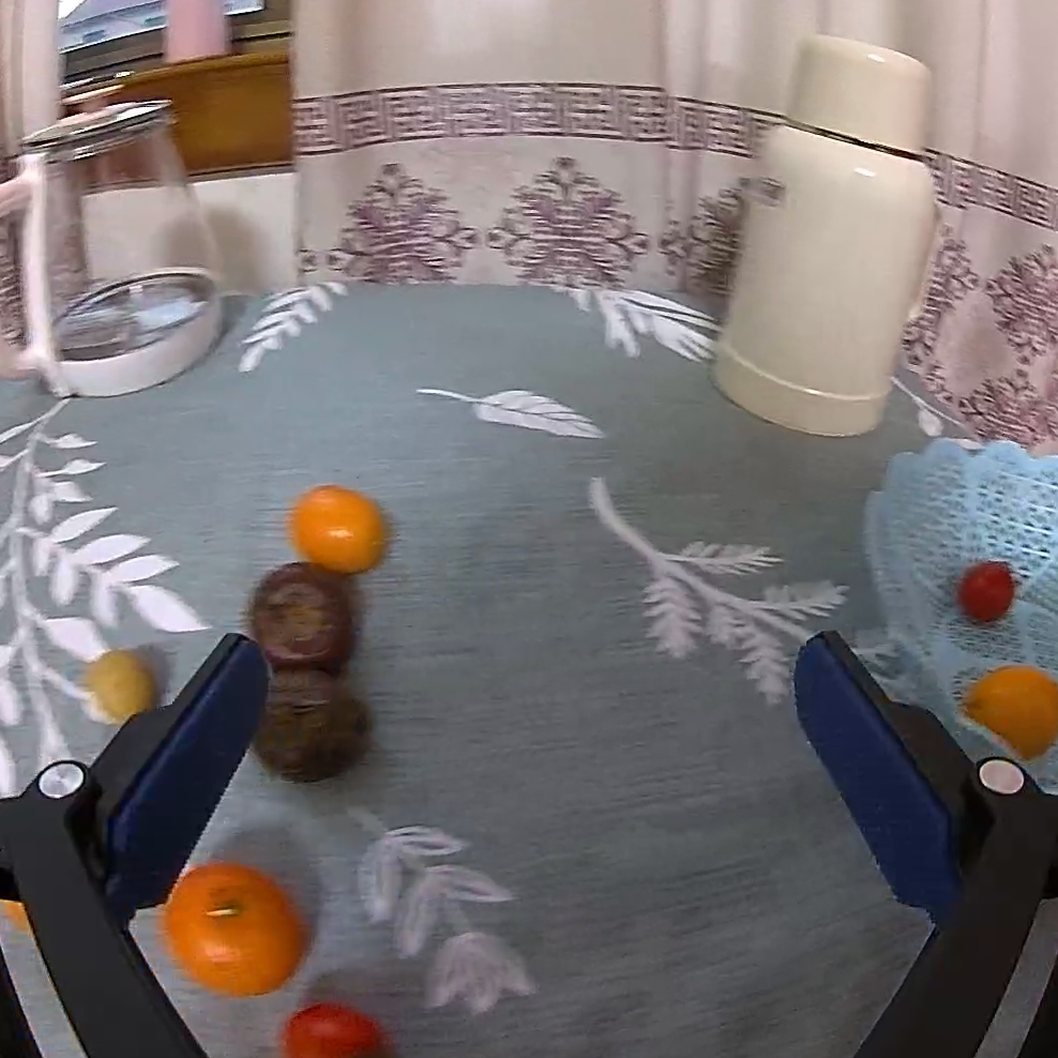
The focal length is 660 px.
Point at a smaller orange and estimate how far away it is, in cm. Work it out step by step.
Location: (338, 530)
Endpoints: (289, 515), (387, 543)
Apparent span = sqrt((387 - 289)**2 + (543 - 515)**2) = 102 px
Physical span ~ 4.3 cm
Depth = focal length * physical span / apparent span = 660 * 4.3 / 102 = 27.8 cm
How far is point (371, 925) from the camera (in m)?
0.15
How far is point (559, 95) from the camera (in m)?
0.51
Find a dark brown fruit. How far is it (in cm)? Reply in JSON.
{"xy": [315, 728], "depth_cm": 18.4}
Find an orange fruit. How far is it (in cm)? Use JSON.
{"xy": [231, 926], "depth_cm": 12.0}
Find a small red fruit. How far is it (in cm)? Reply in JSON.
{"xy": [987, 584], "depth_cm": 24.0}
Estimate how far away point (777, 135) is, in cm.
34.3
